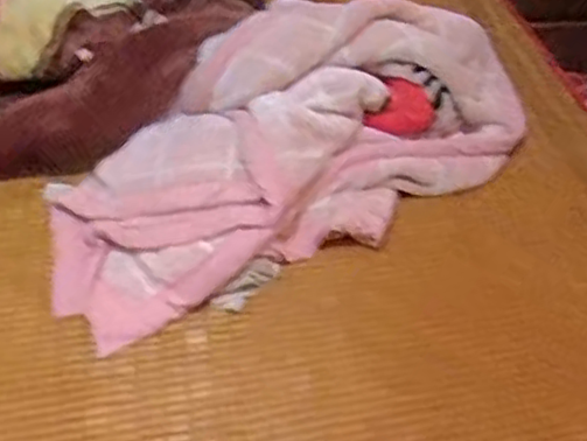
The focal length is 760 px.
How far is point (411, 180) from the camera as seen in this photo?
4.035ft

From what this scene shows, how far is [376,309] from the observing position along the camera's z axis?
3.627ft

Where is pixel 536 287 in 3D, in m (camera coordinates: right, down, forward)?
(0.379, 0.105, 1.176)

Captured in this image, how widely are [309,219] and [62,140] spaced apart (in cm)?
44.1

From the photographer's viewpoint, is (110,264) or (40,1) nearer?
(110,264)

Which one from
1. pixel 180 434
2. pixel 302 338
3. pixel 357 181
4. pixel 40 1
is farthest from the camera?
pixel 40 1

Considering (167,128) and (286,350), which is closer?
(286,350)

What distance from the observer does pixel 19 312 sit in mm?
1066

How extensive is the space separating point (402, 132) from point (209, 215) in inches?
14.74

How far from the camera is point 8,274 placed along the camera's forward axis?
43.61 inches

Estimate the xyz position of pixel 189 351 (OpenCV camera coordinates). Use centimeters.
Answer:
(-13.3, 16.9, 102.5)

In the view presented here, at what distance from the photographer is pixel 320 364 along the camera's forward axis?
102.8 centimetres

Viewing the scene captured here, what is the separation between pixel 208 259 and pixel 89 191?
9.45 inches

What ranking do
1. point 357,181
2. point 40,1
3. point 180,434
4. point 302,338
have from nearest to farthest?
1. point 180,434
2. point 302,338
3. point 357,181
4. point 40,1

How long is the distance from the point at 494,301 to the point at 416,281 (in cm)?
12.8

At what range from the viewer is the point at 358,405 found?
983mm

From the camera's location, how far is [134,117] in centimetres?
130.7

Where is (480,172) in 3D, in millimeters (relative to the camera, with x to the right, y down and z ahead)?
(324, -83, 1298)

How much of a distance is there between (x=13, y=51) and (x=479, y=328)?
900mm

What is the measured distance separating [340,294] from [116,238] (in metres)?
0.323

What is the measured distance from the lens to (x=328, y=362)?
1.035 metres

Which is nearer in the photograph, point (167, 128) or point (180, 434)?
point (180, 434)

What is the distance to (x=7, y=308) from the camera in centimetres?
107.2
